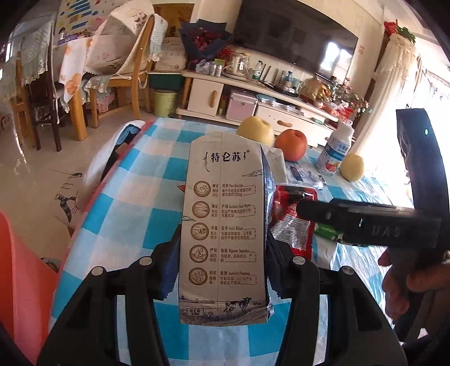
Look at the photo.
Judging by the image, how wide do you think the milk carton is?

Close to 0.050 m.

What's the range from the camera to the milk carton?

Its depth is about 0.098 m.

